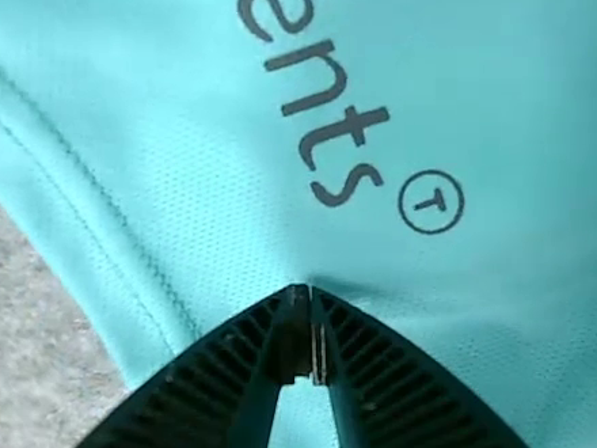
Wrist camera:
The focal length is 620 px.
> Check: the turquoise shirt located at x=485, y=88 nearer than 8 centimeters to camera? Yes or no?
no
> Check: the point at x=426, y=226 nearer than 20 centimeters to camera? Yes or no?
yes
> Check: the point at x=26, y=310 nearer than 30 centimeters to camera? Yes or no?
yes
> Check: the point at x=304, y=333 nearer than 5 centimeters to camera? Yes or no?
no
